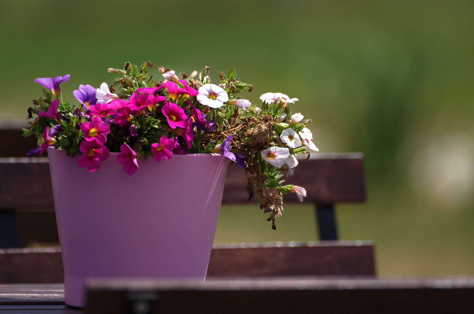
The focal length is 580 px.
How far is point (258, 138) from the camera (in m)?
0.487
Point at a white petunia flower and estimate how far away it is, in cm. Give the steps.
Position in the image: (276, 96)
Endpoints: (260, 96), (297, 99)
Size in the image = sqrt((297 - 260)**2 + (99 - 96)**2) = 37 px
True size ~ 3.3 cm
Distance = focal length * true size / size in the image = 580 * 3.3 / 37 = 51.7 cm
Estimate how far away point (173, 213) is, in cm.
47.7
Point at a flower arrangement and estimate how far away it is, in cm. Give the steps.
Position in the image: (177, 126)
Endpoints: (28, 109), (317, 149)
Size in the image = sqrt((317 - 28)**2 + (149 - 109)**2) = 292 px
True size ~ 24.7 cm
Distance = focal length * true size / size in the image = 580 * 24.7 / 292 = 49.1 cm
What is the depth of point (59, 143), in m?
0.474
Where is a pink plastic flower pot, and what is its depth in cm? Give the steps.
Position in the image: (135, 217)
Endpoints: (59, 232), (219, 202)
Size in the image = sqrt((219 - 59)**2 + (232 - 202)**2) = 163 px
True size ~ 13.5 cm
Distance = focal length * true size / size in the image = 580 * 13.5 / 163 = 48.0 cm
